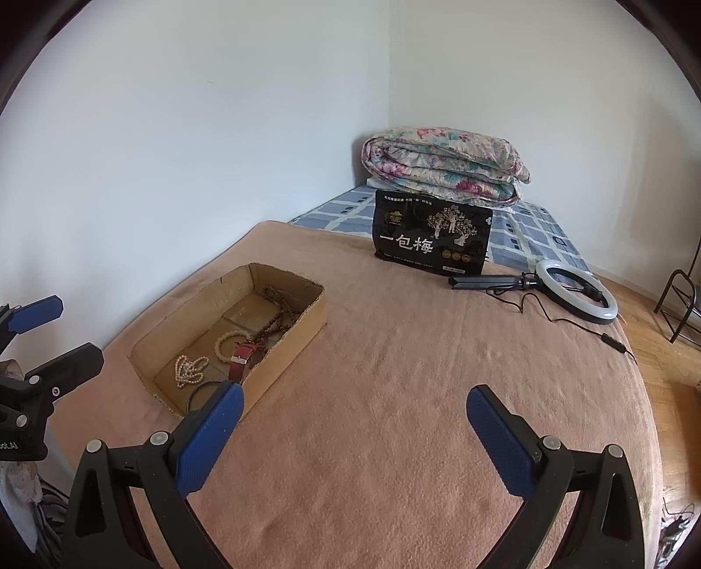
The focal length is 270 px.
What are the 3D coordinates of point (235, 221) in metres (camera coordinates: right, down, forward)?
(-0.305, -0.213, 0.630)

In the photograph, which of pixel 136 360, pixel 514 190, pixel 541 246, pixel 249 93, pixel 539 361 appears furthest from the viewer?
pixel 514 190

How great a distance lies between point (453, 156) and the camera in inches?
37.63

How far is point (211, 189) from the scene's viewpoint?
0.523 meters

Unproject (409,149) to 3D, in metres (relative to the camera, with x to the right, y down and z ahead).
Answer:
(0.248, -0.674, 1.015)

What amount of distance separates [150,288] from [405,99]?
1610 millimetres

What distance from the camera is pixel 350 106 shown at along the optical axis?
946 mm

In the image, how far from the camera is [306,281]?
396 millimetres

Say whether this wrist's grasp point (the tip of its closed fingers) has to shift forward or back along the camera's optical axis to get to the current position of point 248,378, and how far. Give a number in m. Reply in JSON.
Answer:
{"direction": "forward", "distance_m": 0.125}

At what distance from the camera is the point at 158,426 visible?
0.828 feet

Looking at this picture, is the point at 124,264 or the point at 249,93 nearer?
the point at 124,264

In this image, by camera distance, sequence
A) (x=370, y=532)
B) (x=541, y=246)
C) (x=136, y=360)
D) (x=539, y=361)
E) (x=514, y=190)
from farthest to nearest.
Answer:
(x=514, y=190) → (x=541, y=246) → (x=539, y=361) → (x=136, y=360) → (x=370, y=532)

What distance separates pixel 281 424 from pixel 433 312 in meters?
0.297

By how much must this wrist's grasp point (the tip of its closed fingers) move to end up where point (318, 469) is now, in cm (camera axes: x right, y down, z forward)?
(-3.6, 13.1, 10.5)

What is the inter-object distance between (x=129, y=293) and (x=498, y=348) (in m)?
0.673

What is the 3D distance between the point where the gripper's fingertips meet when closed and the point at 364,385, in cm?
20.5

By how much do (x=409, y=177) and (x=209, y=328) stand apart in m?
1.032

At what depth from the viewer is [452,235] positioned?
19.15 inches

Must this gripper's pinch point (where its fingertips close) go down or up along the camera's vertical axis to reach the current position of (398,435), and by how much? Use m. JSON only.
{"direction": "down", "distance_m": 0.107}

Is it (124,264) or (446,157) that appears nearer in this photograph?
(124,264)

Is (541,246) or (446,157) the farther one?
(446,157)

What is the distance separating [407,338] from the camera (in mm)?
390

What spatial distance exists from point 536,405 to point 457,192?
103.4 centimetres

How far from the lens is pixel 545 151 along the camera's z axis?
3.500 feet

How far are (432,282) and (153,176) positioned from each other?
1.956ft

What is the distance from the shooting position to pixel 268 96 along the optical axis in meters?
0.552

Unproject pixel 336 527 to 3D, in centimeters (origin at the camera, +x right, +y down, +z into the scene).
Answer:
(-1.5, 20.6, 18.5)
